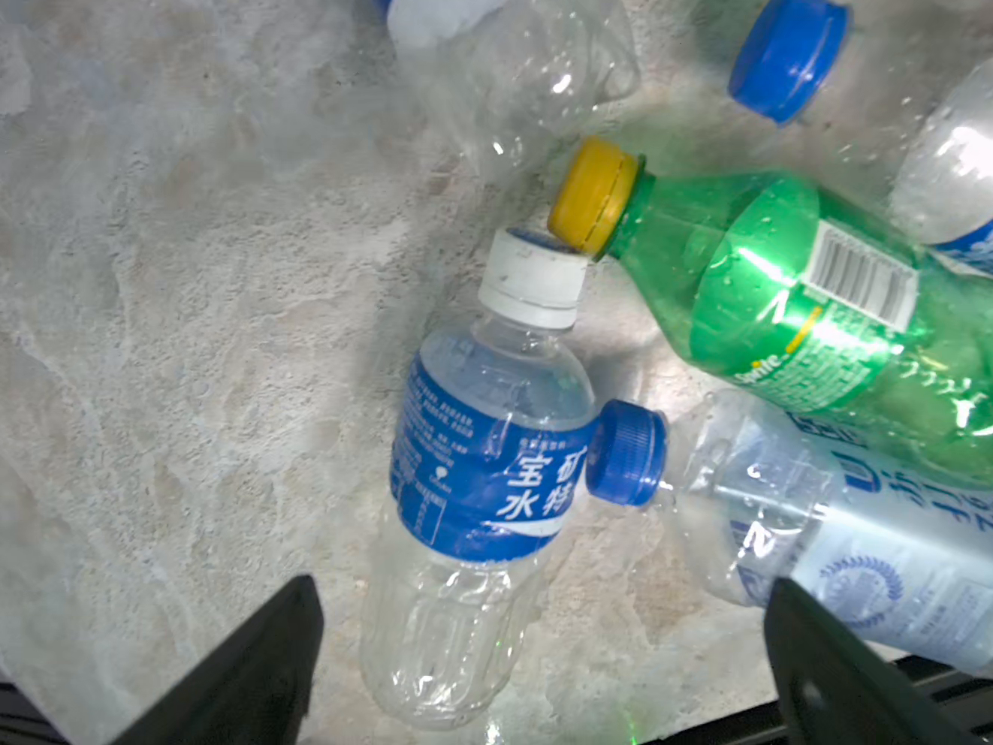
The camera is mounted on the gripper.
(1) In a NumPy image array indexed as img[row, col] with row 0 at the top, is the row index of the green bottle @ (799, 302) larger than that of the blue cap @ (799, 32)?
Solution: Yes.
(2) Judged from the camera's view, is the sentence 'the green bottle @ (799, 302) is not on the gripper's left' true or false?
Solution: True.
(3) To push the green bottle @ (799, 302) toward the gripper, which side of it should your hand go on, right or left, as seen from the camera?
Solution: Right.
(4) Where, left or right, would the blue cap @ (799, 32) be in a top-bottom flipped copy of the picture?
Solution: Right.
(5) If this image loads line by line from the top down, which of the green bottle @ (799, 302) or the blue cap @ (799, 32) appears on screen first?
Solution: The blue cap.
